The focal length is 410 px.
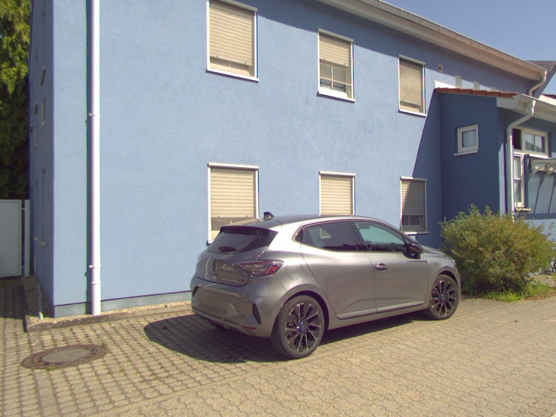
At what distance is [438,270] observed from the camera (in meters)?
5.55

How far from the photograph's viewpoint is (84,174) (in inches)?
231

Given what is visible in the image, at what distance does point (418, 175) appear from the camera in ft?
32.0

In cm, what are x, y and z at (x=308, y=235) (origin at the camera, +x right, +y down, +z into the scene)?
(33, 29, 452)

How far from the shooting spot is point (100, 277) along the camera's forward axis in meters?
5.88

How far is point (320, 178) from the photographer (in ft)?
26.8

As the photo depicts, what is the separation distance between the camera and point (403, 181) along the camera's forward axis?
31.3ft

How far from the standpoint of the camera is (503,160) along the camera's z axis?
905 cm

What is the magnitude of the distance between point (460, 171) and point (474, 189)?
1.92 feet

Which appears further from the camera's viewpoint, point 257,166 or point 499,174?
point 499,174

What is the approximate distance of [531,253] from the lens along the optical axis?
23.6 ft

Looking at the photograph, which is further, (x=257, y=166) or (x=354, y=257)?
(x=257, y=166)

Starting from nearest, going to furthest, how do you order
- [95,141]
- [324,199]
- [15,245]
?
[95,141]
[324,199]
[15,245]

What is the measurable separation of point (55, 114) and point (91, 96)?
541 millimetres

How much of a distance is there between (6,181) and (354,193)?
10948mm

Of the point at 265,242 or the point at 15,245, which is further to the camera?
the point at 15,245

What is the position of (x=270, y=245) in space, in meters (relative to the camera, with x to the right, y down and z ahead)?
(-0.07, 0.37, 4.21)

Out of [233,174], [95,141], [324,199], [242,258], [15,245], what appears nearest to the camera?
[242,258]

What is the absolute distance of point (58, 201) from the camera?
570 centimetres

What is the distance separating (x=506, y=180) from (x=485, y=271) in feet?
9.38

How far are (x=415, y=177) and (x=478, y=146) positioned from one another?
1597mm

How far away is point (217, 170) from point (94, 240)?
219 cm

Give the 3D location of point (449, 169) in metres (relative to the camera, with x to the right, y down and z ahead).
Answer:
(4.23, -0.93, 10.11)
